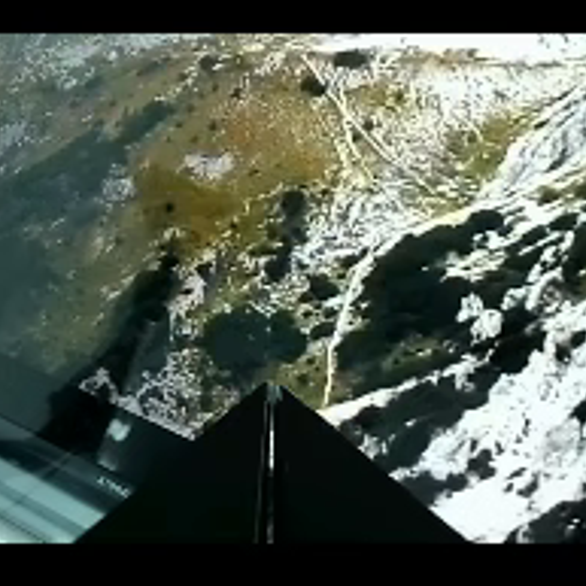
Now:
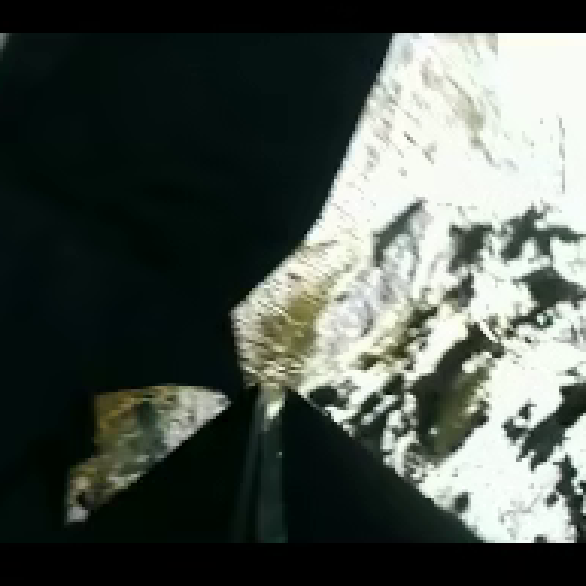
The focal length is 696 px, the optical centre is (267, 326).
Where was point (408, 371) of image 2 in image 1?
[582, 218]
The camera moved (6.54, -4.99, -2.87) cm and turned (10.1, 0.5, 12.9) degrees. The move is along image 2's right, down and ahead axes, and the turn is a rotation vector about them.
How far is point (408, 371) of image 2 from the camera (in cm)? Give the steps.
Same point in image 1: (582, 218)
Lens distortion: small
Without the rotation = (582, 218) rotated by (-10.1, -0.5, -12.9) degrees = (551, 276)
Shift in x = 551 - 408 = 143 px
Pixels from centre = 551 - 267 = 284 px
Depth = (focal length * move right - pixels from centre * move ahead) / shift = (696 * 6.54 - 284 * (-2.87)) / 143 = (4551.84 - (-815.08)) / 143 = 5366.92 / 143 = 37.5 cm
